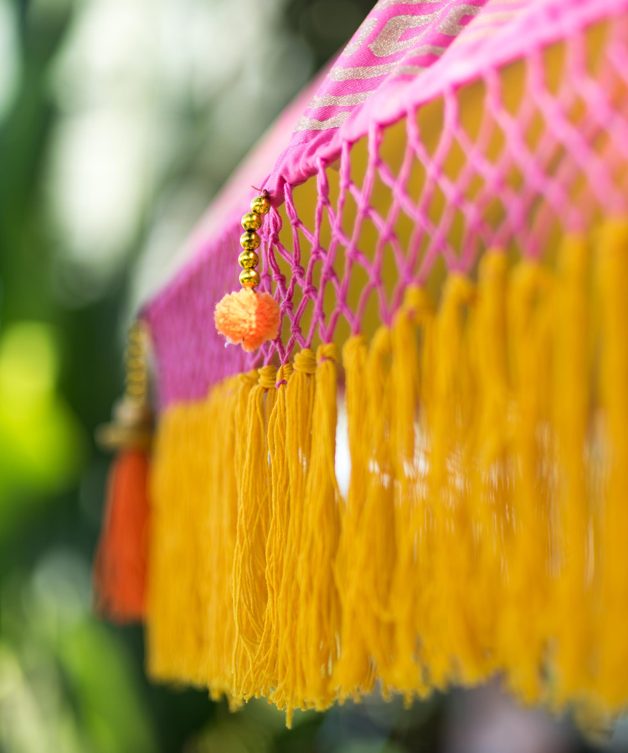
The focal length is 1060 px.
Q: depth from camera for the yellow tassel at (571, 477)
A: Approx. 361 mm.
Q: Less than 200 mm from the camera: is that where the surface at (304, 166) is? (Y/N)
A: N.
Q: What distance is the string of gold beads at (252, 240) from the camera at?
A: Approx. 478 mm.
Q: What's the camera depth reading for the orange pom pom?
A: Approx. 458 mm.
